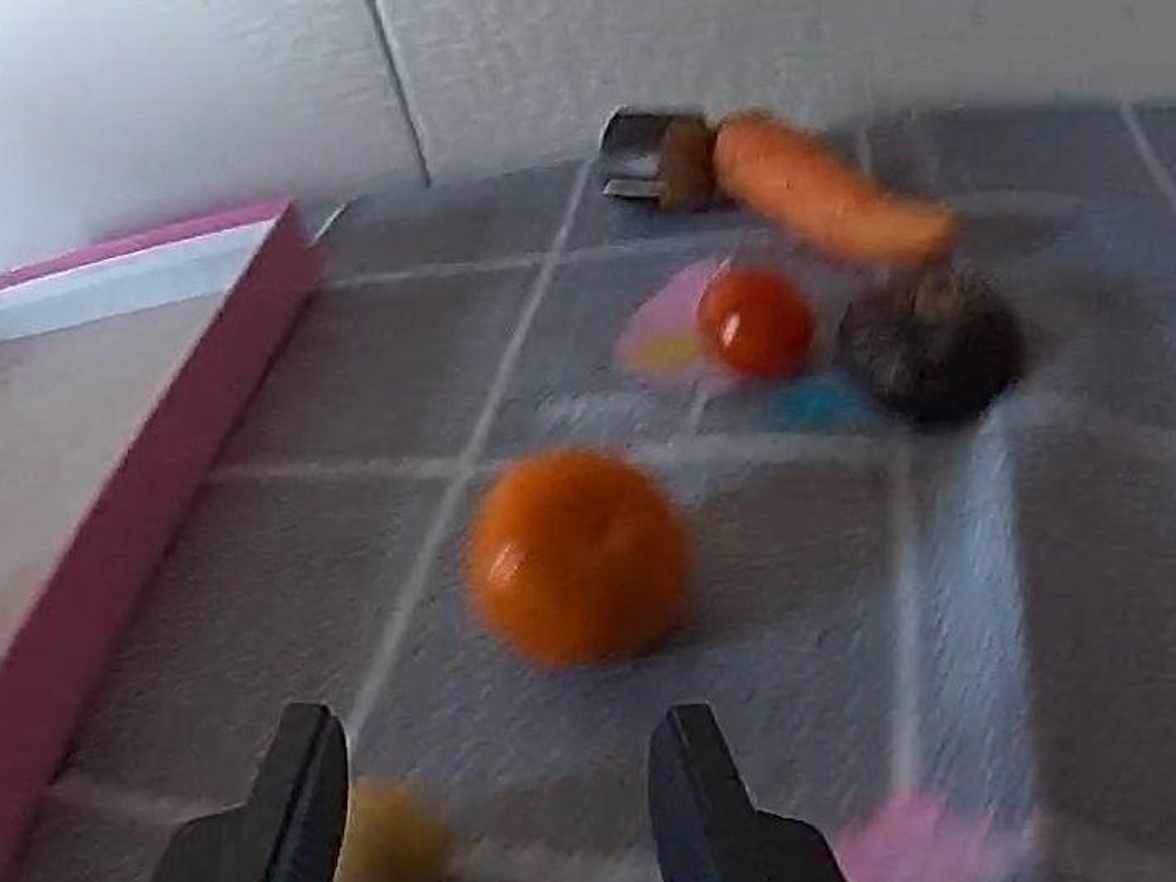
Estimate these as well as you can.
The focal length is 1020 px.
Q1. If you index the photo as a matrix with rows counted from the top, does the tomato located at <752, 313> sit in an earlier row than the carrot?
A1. no

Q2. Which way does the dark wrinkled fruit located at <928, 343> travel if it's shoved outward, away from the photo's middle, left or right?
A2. right

